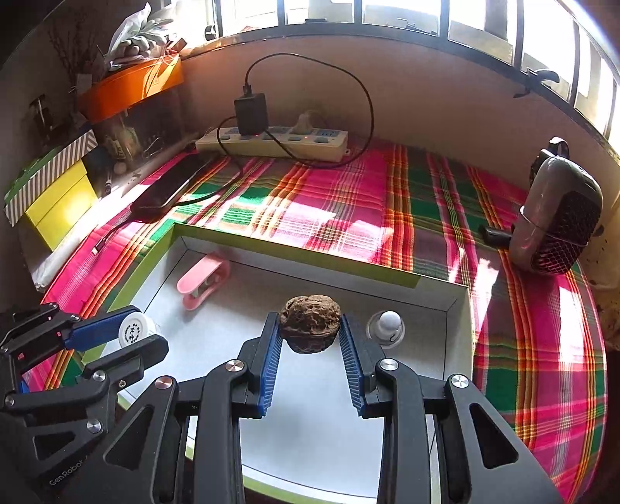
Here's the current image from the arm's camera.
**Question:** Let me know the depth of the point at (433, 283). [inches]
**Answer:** about 5.7 in

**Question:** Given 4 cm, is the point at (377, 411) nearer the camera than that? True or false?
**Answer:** false

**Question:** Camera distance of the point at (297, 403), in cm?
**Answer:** about 12.7 cm

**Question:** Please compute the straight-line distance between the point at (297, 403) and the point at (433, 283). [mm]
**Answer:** about 116 mm

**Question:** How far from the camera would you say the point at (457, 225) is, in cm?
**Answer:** about 23.2 cm

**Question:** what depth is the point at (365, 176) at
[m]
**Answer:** about 0.290 m

